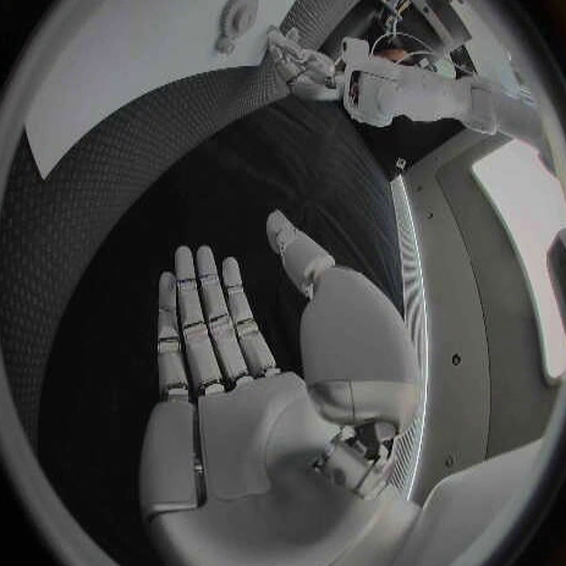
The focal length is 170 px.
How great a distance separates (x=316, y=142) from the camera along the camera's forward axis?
1.122 meters

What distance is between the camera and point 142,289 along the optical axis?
38.9 centimetres

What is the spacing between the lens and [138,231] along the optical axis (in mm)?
406

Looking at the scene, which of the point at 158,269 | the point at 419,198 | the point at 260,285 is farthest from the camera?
the point at 419,198

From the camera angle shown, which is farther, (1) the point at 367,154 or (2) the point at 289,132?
(1) the point at 367,154

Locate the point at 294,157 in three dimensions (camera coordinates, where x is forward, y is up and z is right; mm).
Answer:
(926, 640, 71)

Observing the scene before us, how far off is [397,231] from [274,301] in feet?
6.685

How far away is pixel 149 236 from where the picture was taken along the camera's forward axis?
429mm

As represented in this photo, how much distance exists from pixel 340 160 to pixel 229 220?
3.979 ft

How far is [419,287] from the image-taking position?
1.339 m

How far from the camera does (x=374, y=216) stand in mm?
1445

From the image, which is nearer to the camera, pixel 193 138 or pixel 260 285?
pixel 193 138

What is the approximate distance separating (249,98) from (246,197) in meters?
0.378

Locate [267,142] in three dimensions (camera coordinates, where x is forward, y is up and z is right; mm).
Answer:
(824, 658, -92)

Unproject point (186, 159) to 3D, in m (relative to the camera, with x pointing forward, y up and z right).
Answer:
(0.544, 0.414, -0.405)

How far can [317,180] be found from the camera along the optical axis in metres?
1.005

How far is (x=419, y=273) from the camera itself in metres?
1.382

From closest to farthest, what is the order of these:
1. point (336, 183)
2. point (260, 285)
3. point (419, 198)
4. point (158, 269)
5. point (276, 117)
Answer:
point (158, 269)
point (260, 285)
point (276, 117)
point (336, 183)
point (419, 198)

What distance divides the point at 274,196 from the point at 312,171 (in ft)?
1.364

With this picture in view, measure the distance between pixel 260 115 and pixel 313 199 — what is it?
57.9 cm

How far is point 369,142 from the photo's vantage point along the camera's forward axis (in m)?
1.983

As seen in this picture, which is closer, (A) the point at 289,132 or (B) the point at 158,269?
(B) the point at 158,269

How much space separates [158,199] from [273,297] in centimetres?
53.9
